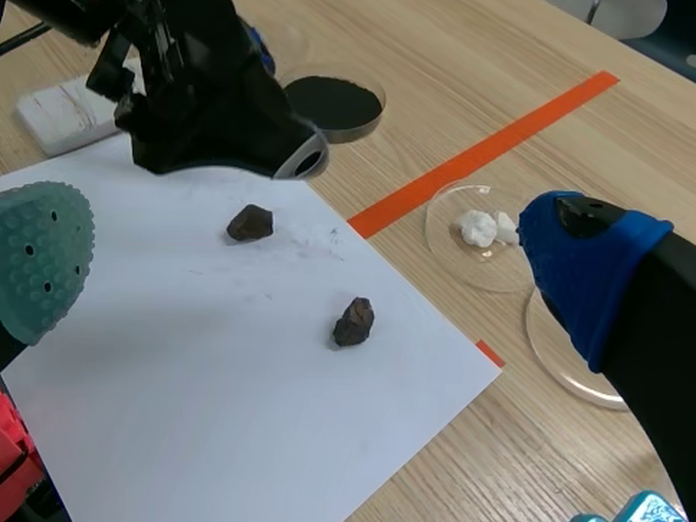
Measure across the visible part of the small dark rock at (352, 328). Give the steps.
Real size ≈ 2.9 cm
Edges: (339, 346), (370, 305)
Size in the image = √((370 − 339)² + (346 − 305)²) = 51 px
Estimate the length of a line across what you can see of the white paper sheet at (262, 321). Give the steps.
Real size ≈ 21.7 cm
Edges: (21, 410), (396, 272)
Size in the image = √((396 − 21)² + (410 − 272)²) = 400 px
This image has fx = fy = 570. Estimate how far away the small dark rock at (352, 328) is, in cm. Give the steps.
Depth = focal length × real size ÷ size in the image = 570 × 2.9 ÷ 51 = 32.4 cm
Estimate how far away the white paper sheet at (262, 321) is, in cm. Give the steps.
Depth = focal length × real size ÷ size in the image = 570 × 21.7 ÷ 400 = 30.9 cm
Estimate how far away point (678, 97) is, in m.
0.533
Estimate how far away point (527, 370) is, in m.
0.325
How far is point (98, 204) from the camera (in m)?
0.369
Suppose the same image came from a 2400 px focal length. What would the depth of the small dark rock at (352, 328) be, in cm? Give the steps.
Depth = focal length × real size ÷ size in the image = 2400 × 2.9 ÷ 51 = 136.5 cm
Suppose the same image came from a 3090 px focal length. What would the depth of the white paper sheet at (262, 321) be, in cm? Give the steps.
Depth = focal length × real size ÷ size in the image = 3090 × 21.7 ÷ 400 = 167.6 cm
